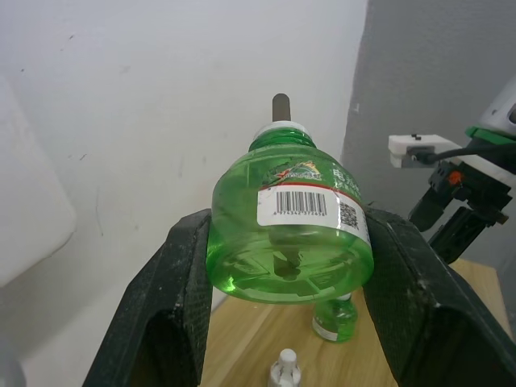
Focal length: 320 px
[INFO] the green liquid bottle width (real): 3.9 centimetres
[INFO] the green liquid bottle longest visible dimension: 6.2 centimetres
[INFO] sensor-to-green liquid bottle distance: 7.0 centimetres
